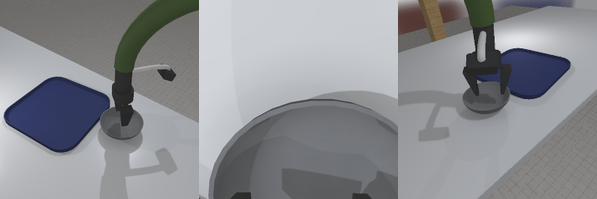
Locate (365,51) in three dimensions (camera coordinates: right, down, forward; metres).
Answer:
(0.043, -0.031, 0.186)

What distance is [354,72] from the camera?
0.624 feet

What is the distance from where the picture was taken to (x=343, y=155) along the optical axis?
207mm

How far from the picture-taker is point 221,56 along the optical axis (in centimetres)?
18.5

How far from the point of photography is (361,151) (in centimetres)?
20.5

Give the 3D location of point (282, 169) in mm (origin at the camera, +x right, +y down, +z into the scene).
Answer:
(-12, 53, 210)

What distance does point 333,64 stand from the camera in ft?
0.617

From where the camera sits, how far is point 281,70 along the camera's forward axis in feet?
0.620

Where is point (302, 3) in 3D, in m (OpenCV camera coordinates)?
(0.002, -0.058, 0.175)

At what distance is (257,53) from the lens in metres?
0.185

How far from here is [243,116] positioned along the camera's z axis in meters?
0.200

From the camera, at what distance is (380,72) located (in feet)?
0.625
